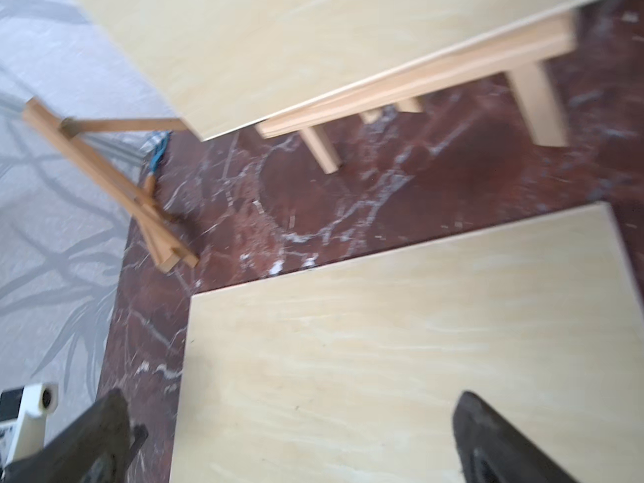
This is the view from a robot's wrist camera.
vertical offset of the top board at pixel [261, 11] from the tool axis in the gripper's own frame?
4.0 inches up.
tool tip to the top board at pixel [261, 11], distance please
8.8 inches.
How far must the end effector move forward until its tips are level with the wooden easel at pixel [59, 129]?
13.7 inches.
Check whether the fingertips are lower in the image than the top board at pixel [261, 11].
Yes.
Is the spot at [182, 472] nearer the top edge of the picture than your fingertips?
No.
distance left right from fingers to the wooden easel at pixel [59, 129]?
11.3 inches left.
